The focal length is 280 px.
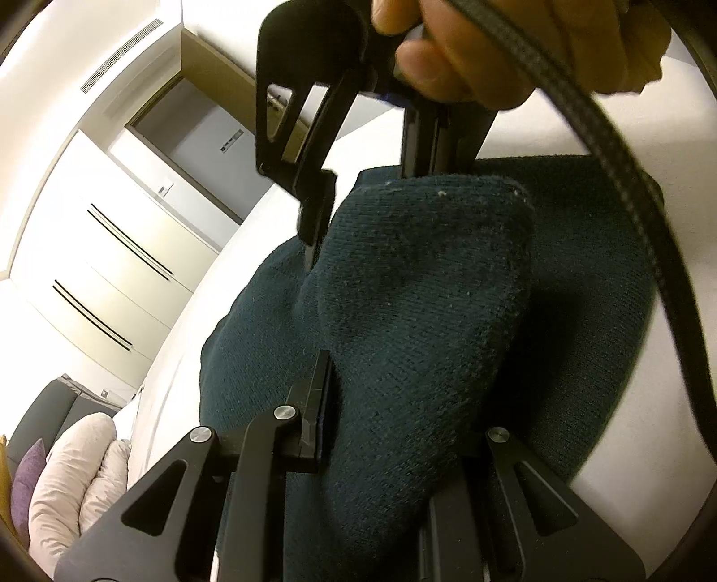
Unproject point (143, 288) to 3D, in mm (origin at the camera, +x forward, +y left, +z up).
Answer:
(1700, 1657, 32)

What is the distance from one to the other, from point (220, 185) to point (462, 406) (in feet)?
11.667

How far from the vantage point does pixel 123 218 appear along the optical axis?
155.0 centimetres

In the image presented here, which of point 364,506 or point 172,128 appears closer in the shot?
point 364,506

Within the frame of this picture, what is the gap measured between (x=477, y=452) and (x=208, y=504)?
3.21 inches

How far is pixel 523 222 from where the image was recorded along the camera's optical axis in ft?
0.214

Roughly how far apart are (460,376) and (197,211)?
8.781 ft

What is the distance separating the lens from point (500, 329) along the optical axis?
66 millimetres

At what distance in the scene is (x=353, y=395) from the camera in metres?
0.090

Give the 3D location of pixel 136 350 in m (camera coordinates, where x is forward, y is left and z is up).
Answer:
(1.721, 1.819, -0.484)

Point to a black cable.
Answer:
(627,178)

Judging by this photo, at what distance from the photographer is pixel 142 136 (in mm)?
2179

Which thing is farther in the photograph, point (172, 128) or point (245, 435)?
point (172, 128)

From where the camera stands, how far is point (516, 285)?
66mm

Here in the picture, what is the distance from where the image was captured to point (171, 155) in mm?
2492

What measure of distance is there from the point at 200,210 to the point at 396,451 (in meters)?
2.678

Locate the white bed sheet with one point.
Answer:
(663, 447)

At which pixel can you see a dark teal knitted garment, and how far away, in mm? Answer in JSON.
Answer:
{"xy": [426, 291], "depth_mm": 78}

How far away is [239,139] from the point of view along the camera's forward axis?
115.36 inches
